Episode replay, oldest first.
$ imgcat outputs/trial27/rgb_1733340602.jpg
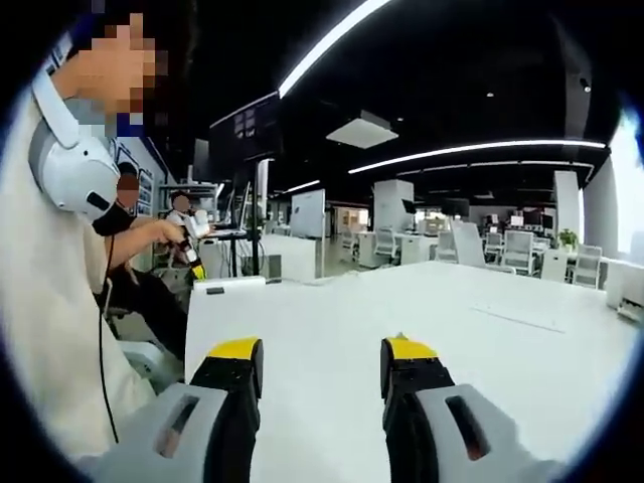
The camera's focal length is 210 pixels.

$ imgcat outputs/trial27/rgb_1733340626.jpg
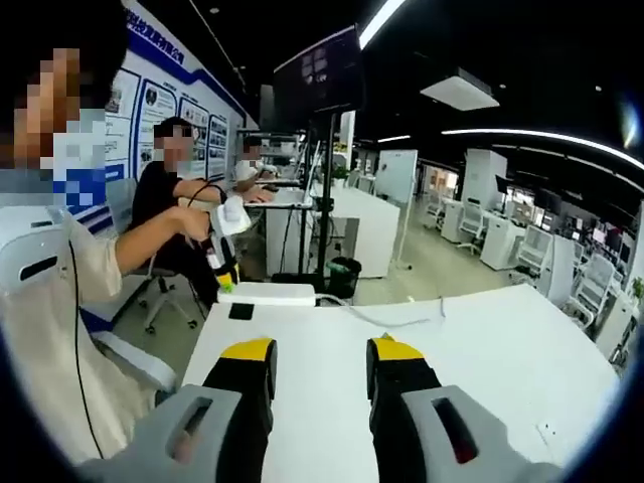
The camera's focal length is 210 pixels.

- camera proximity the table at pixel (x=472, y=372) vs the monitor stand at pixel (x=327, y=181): The table
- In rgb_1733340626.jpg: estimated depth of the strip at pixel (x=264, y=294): 0.46 m
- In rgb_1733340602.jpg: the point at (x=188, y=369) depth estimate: 0.20 m
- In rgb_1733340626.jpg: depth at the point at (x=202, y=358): 0.28 m
